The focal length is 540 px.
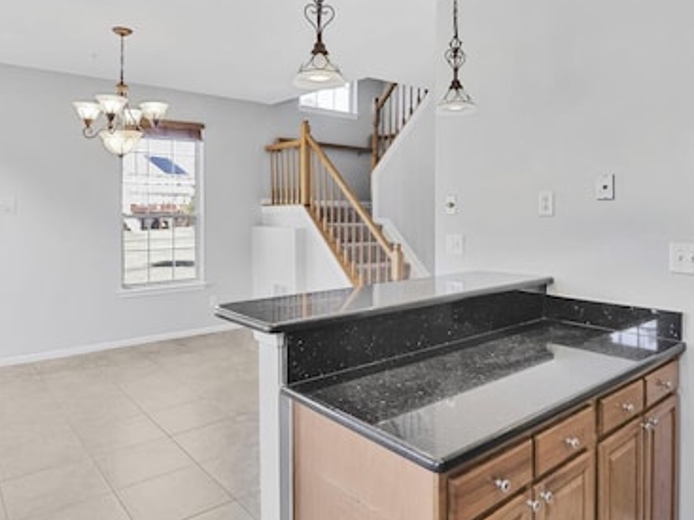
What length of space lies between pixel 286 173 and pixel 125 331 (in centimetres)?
245

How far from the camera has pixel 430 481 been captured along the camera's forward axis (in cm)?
132

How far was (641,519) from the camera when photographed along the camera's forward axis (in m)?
2.12

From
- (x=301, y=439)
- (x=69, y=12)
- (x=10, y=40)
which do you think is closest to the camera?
(x=301, y=439)

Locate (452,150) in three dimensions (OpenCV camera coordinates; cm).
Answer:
(63, -66, 313)

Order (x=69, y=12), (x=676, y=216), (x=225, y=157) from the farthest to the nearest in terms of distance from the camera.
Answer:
1. (x=225, y=157)
2. (x=69, y=12)
3. (x=676, y=216)

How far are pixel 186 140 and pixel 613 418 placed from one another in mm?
5173

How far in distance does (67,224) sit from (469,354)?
4436mm

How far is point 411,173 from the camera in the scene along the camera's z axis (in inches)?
244

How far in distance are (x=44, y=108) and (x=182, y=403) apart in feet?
10.2

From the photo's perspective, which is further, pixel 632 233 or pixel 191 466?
pixel 191 466

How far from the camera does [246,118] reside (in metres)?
6.28

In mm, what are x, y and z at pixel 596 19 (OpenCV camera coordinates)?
(1174, -1138, 2435)

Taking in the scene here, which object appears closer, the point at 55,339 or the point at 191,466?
the point at 191,466

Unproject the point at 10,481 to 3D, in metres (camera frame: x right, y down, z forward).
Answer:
(-1.78, 1.15, 2.94)

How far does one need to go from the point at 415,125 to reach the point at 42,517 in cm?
496

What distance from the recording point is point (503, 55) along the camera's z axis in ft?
9.22

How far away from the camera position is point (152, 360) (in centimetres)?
518

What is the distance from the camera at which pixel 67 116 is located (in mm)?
5050

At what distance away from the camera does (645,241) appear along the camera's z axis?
2384 mm

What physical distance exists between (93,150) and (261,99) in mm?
1959

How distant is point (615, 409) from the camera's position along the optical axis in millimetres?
1911
